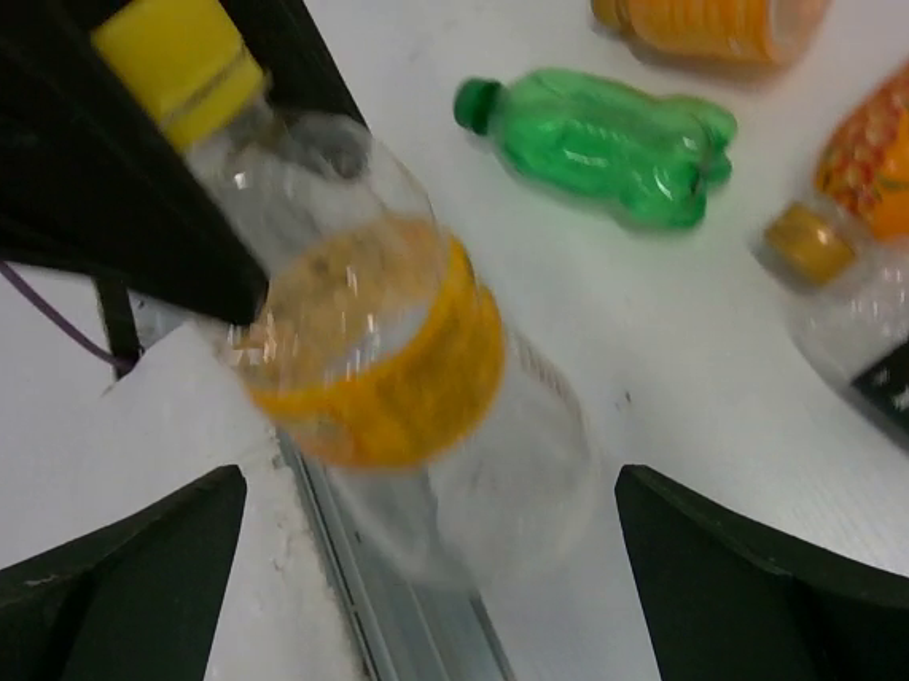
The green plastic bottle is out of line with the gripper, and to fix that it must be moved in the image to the left.
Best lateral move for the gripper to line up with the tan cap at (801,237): right.
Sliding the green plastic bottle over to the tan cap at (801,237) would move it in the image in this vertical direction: down.
